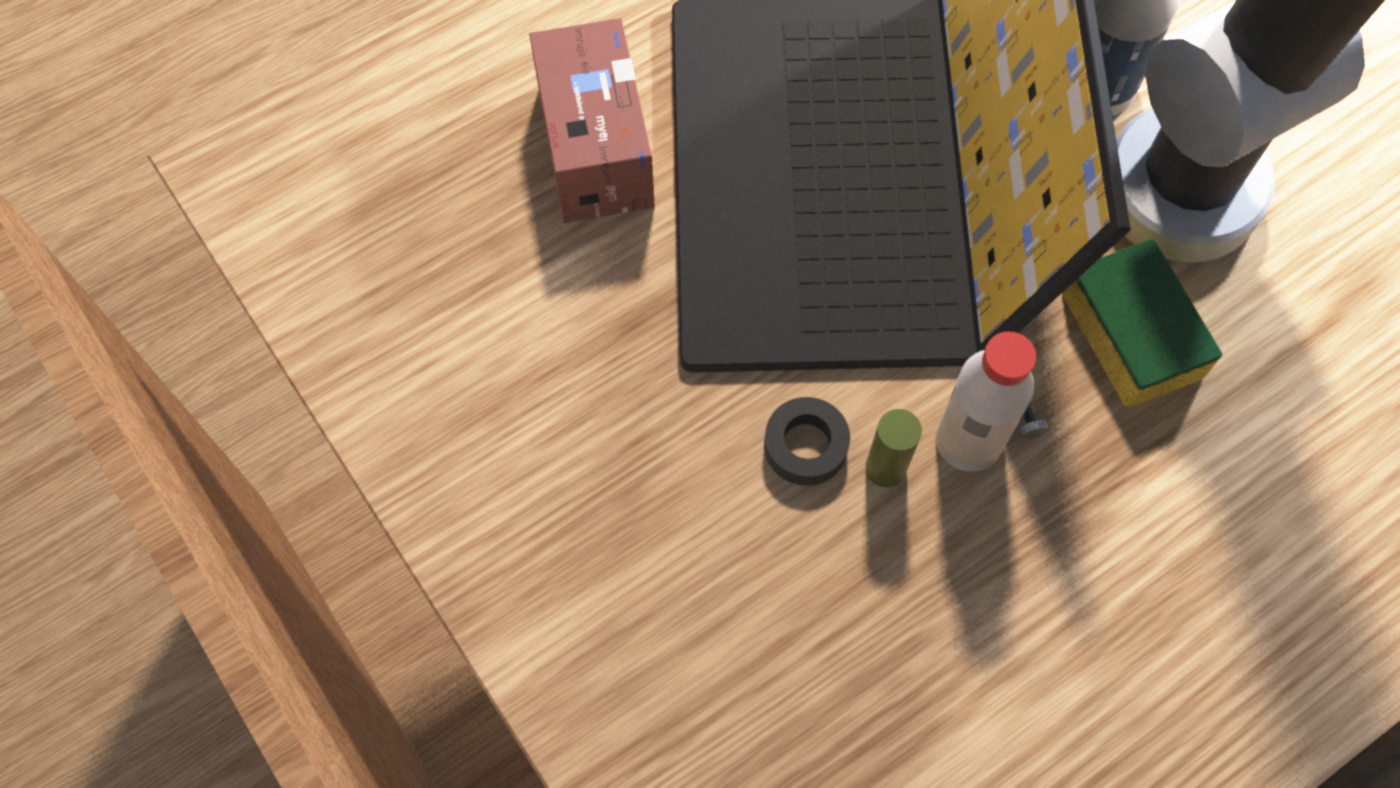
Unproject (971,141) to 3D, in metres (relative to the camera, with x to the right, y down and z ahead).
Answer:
(0.195, -0.181, 1.040)

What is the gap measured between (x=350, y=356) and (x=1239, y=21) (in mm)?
620

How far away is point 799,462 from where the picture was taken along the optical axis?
3.171 feet

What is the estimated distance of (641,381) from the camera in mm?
1010

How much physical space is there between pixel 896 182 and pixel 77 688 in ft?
3.55

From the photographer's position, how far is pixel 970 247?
102.8 centimetres

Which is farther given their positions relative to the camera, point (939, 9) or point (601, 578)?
point (939, 9)

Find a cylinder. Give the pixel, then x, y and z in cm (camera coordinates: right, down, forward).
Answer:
[893,447], at (12.2, 3.4, 91.4)

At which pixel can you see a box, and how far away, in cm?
[593, 120], 100.9 cm

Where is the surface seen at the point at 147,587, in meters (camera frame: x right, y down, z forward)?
(-0.619, 0.217, 1.621)

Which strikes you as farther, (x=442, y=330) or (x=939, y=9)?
(x=939, y=9)

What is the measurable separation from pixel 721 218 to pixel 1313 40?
16.01 inches

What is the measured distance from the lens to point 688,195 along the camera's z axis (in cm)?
105.4

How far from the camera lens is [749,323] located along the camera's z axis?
101.4 centimetres

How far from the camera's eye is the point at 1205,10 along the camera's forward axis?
1.13 m

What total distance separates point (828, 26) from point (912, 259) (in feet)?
0.68

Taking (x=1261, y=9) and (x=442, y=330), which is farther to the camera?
(x=442, y=330)

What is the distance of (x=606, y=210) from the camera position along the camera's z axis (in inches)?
41.44

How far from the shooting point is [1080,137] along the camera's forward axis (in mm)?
886
